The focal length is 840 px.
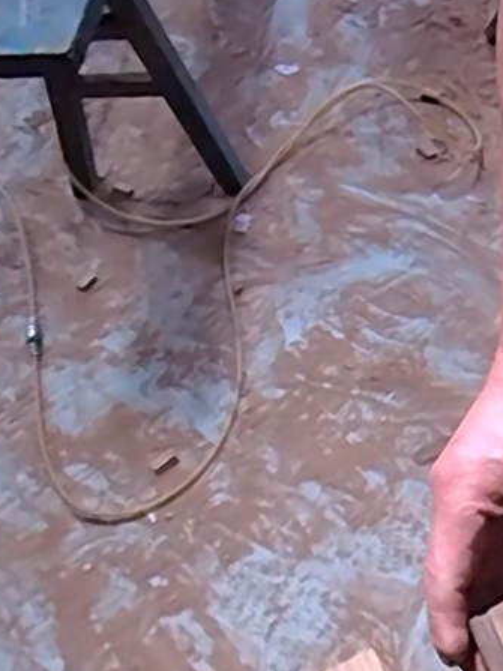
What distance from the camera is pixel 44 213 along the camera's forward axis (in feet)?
4.837

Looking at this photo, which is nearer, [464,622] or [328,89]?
[464,622]

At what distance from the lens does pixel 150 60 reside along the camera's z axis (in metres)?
1.195

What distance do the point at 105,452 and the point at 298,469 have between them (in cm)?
27.6

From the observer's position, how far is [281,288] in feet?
4.400

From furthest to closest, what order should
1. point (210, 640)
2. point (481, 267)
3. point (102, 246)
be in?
point (102, 246)
point (481, 267)
point (210, 640)

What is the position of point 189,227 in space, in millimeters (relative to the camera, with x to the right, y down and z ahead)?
(-101, -185, 1425)

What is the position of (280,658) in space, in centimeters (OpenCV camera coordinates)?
(4.0, 39.4, 108.4)

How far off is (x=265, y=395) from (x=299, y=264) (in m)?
0.240

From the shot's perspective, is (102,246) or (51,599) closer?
(51,599)

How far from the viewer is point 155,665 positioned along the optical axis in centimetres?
110.1

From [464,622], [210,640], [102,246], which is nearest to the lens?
[464,622]

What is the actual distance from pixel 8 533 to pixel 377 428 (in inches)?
20.49

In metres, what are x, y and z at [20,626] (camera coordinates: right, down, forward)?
(-0.286, 0.364, 1.156)

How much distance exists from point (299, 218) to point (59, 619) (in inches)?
27.03

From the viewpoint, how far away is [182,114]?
4.165 feet

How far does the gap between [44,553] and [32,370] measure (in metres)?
0.274

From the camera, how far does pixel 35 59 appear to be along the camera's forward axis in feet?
3.165

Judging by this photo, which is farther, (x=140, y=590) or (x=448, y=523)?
(x=140, y=590)

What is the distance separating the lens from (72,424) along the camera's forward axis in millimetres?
1271

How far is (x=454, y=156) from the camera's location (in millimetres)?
1392

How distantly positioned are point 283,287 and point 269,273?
34mm

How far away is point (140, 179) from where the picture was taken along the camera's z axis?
4.830 ft
